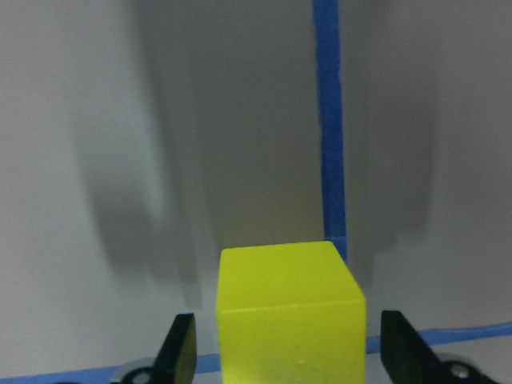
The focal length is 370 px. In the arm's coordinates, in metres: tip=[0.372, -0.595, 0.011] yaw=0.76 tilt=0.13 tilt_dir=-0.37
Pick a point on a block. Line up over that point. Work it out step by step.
Block: pixel (292, 307)
Spot straight below the gripper: (286, 326)
Gap right in the picture ≈ -0.002 m
Gap up in the picture ≈ 0.028 m
Picture right, in the arm's axes = (cos(yaw), sin(yaw)) = (cos(0.76), sin(0.76)) = (0.725, 0.689)
Picture up, in the arm's axes = (-sin(yaw), cos(yaw)) = (-0.689, 0.725)
Move = gap right · picture right + gap up · picture up = -0.002 · (0.725, 0.689) + 0.028 · (-0.689, 0.725) = (-0.021, 0.019) m
Goal = tip + move = (0.372, -0.595) + (-0.021, 0.019) = (0.351, -0.576) m
Length of the move = √((-0.021)² + 0.019²) = 0.028 m
Lined up before moving (within 0.02 m)? 0.028 ≥ 0.02, so no
